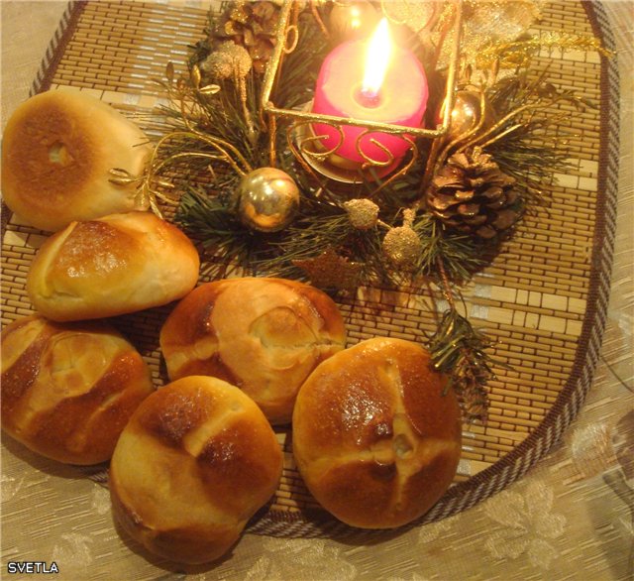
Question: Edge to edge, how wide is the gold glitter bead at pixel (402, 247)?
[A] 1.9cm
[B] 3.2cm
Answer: A

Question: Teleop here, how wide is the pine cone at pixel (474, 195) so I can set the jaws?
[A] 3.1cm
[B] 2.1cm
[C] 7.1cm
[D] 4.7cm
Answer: D

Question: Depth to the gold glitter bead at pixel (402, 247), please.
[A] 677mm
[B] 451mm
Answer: B

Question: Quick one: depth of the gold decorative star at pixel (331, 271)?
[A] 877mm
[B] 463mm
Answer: B

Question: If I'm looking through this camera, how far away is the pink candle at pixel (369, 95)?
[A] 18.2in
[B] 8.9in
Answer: A

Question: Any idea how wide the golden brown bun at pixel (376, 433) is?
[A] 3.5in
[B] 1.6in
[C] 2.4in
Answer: A

